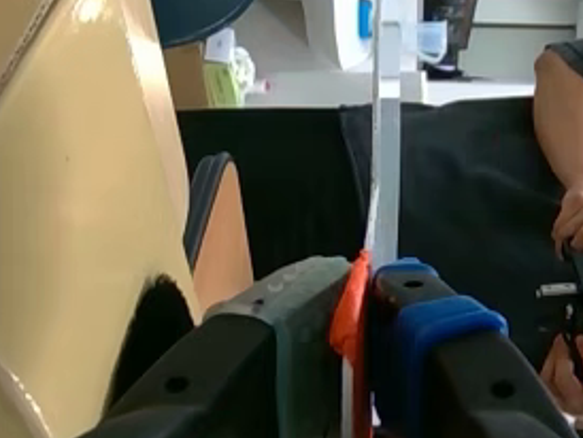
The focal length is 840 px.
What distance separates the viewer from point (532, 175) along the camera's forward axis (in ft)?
3.278

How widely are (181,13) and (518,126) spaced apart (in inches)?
21.59

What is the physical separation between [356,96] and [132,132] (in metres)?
2.403

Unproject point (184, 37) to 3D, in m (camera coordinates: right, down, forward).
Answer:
(-0.075, -0.131, 0.634)

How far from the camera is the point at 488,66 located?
326.0cm

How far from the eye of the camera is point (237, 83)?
231.9 centimetres

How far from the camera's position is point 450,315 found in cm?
10.2

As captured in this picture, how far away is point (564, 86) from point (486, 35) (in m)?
2.367

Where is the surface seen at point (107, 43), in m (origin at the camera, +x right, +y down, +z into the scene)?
(-0.041, -0.040, 0.205)

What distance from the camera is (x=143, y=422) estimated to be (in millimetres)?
84

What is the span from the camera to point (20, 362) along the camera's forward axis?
0.166m

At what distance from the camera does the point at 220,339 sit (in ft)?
0.333

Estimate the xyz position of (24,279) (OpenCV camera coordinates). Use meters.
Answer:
(-0.049, 0.012, 0.168)

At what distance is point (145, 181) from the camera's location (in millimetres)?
233

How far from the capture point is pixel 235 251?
0.861 m

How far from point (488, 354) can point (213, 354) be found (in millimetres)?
32
